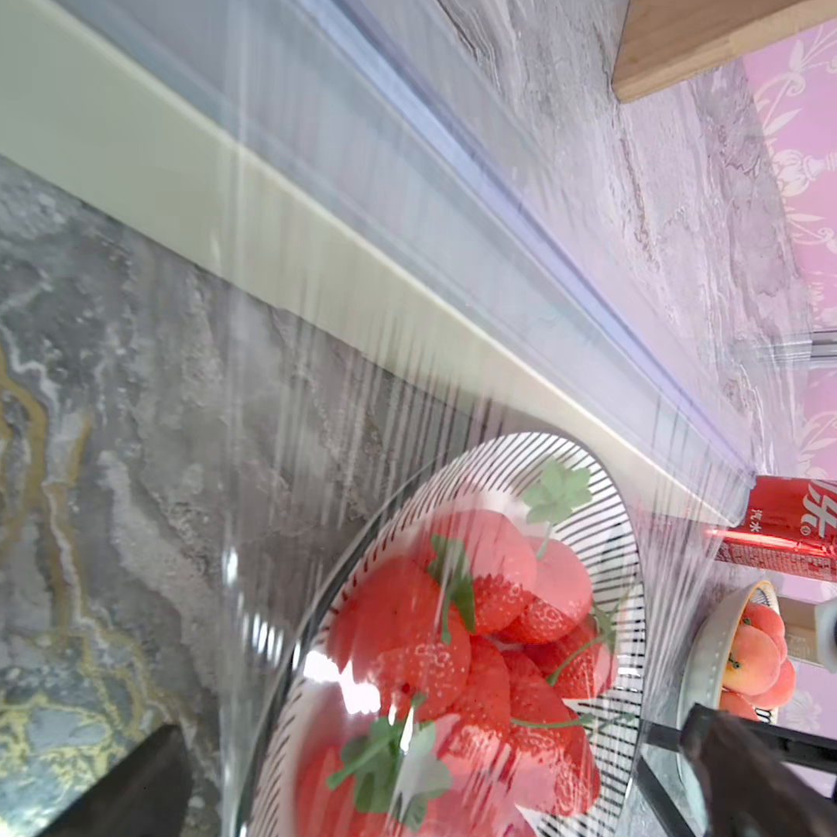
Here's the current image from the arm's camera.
Relative to the gripper, is the plate at [486, 478] on the left? Return a boolean.
False
The red can, left of the hand or right of it?
The lateral correction needed for the red can is to the right.
Give the along-axis distance from the fingertip plane to the plate at [486, 478].
Along the tool axis, the plate at [486, 478] sits beyond the tool tip by 9.3 cm.
Compute the distance along the gripper's forward axis from the finger tips to the red can.
The remaining forward travel before the fingers are even with the red can is 22.6 cm.
